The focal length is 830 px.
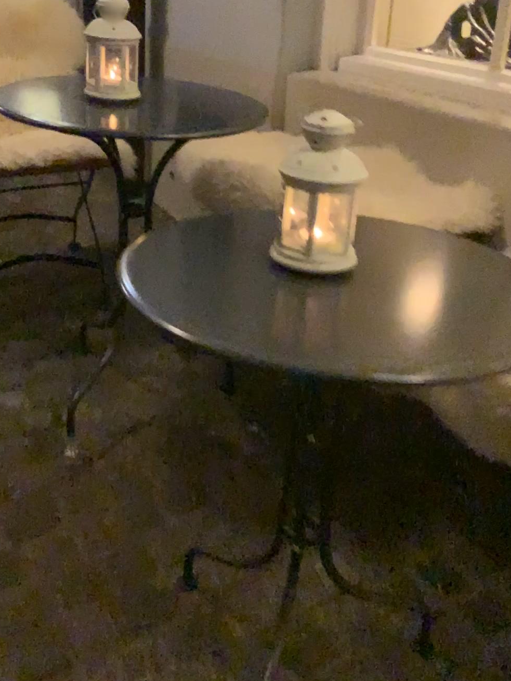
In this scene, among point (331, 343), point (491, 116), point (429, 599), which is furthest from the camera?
point (491, 116)

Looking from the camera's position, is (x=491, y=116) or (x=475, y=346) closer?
(x=475, y=346)

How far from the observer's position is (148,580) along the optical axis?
159 centimetres

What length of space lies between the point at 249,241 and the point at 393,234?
257 millimetres

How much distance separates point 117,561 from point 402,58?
157 centimetres

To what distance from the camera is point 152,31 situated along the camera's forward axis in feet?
9.52

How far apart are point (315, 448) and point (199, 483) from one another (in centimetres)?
64

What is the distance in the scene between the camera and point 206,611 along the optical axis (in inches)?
60.1

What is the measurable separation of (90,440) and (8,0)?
134 centimetres

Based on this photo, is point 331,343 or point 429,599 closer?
point 331,343

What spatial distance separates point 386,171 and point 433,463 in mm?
708

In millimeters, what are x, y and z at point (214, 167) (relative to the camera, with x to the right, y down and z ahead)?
(-105, -447, 2131)

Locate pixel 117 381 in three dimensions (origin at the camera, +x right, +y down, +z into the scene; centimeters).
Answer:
(-37, 11, 220)

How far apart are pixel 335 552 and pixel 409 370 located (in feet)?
2.94

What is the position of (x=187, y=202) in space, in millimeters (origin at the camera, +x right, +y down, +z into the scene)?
(-165, -335, 2001)

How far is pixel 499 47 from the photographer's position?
2054 mm

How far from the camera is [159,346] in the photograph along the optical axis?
2387 mm

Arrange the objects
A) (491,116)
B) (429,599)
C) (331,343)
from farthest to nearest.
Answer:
(491,116) → (429,599) → (331,343)

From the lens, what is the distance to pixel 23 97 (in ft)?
5.54

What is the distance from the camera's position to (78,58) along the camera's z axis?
2519mm

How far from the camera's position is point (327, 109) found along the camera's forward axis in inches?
89.0

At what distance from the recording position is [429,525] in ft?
5.77
